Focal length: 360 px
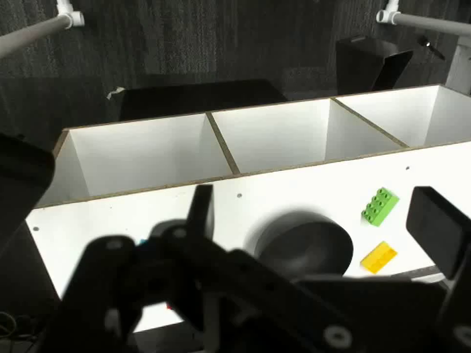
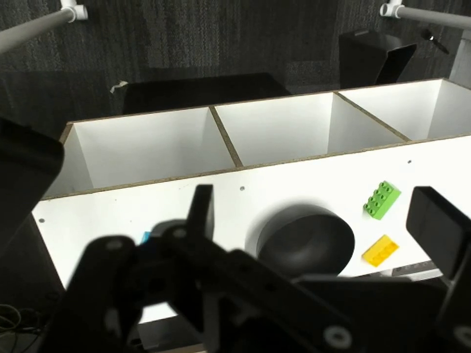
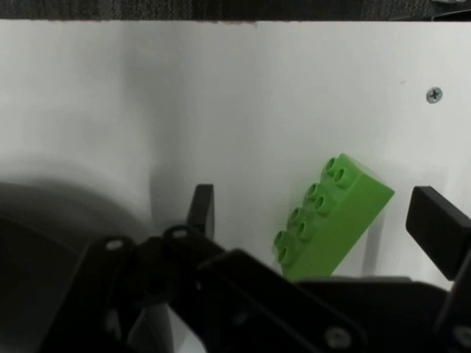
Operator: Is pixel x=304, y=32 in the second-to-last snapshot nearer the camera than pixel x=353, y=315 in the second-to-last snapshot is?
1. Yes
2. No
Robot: 2.
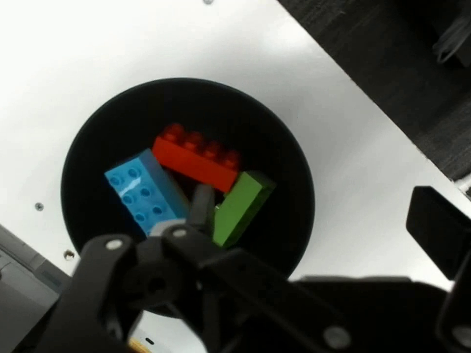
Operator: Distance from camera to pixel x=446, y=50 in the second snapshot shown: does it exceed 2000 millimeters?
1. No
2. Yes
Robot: 1.
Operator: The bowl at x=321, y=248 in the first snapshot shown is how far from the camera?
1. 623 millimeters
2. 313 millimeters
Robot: 1.
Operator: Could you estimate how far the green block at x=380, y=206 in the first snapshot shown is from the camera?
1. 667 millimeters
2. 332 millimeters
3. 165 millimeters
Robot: 1.
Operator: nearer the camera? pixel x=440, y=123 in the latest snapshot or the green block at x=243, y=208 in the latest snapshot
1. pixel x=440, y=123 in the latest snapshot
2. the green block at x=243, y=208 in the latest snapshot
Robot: 2.
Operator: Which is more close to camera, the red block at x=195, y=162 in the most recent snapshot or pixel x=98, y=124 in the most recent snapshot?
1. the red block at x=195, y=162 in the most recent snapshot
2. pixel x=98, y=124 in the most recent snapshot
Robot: 2.
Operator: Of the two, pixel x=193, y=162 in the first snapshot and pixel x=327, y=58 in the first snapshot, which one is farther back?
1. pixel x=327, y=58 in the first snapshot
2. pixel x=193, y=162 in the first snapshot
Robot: 1.
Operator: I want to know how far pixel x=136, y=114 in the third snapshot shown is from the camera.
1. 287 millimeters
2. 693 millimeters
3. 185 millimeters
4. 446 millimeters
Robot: 3.
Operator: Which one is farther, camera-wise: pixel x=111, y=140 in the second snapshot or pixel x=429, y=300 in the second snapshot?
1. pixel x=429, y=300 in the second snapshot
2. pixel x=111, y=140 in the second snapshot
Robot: 2.
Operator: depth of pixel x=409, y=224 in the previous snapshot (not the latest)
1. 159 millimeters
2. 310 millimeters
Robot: 1.
